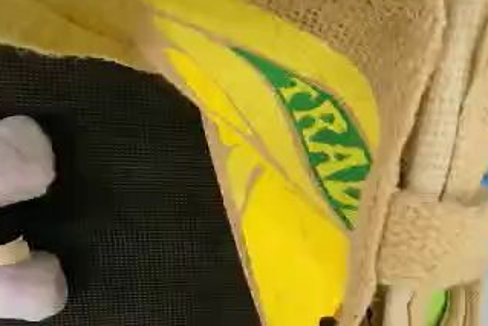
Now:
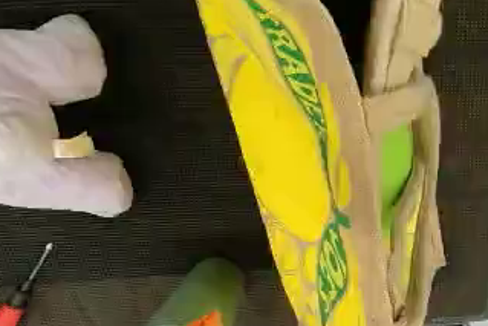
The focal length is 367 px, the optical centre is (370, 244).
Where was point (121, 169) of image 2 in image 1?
[58, 271]
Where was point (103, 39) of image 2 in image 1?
[54, 140]
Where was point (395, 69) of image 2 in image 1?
moved
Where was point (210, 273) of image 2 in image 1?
out of view
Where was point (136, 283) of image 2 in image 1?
out of view
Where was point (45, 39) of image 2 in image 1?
out of view
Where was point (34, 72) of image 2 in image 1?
out of view
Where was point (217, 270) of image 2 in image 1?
out of view
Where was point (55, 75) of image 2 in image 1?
out of view
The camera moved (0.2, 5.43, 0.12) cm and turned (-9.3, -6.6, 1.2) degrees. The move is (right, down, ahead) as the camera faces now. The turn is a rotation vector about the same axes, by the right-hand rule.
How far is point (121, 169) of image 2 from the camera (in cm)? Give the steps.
Same point in image 1: (58, 271)
Lens distortion: small
With the camera's turn undone = (58, 271) rotated by (9.3, 6.6, -1.2) degrees = (125, 217)
Disparity in y = 217 - 169 = 48 px
Pixels from centre = 217 - 244 = -27 px
Depth = (focal length * move down - pixels from centre * move ahead) / disparity = (367 * 5.43 - (-27) * 0.12) / 48 = (1992.81 - (-3.24)) / 48 = 1996.05 / 48 = 41.6 cm
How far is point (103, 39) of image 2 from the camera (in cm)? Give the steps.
Same point in image 1: (54, 140)
Lens distortion: too large to triangulate
Depth by eye ≈ 38.9 cm
